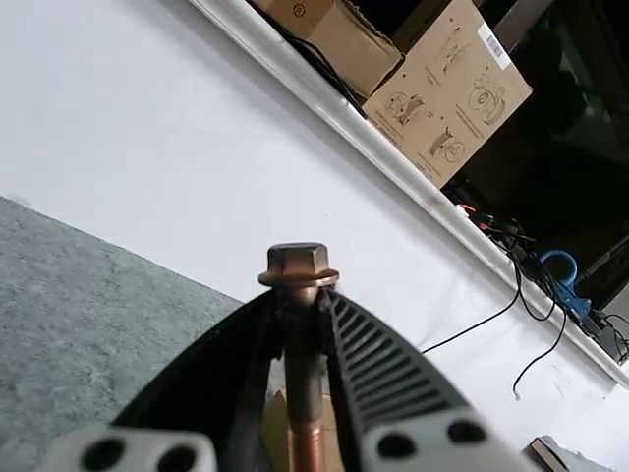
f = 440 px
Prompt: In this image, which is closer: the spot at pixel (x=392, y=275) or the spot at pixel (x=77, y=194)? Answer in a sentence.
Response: The spot at pixel (x=77, y=194) is nearer.

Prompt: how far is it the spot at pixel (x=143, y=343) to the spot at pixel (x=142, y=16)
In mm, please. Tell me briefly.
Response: Around 267mm, point to point.

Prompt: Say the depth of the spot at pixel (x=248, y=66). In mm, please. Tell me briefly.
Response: 418mm or so.

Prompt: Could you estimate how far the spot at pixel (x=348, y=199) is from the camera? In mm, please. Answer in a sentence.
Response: It's about 543mm away.

